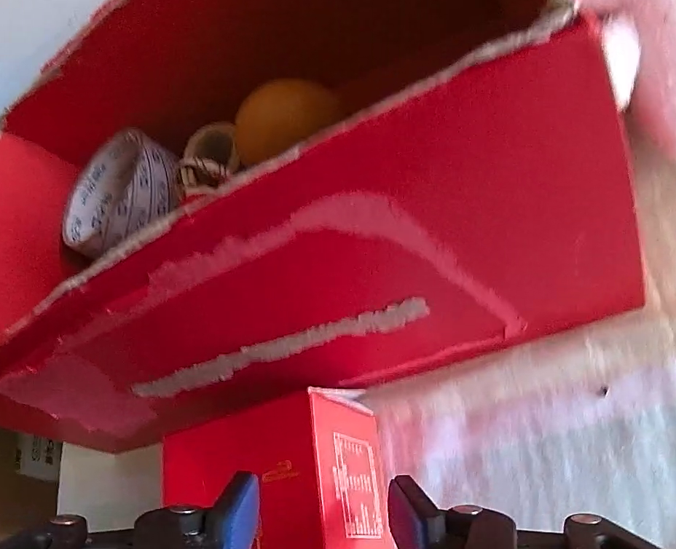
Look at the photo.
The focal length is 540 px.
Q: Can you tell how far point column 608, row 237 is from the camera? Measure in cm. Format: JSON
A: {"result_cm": 13.6}
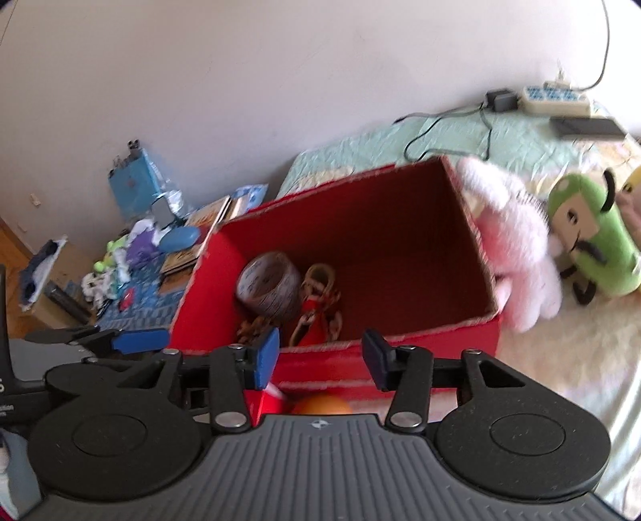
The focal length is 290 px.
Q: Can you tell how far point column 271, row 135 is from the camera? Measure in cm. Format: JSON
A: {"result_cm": 72.5}
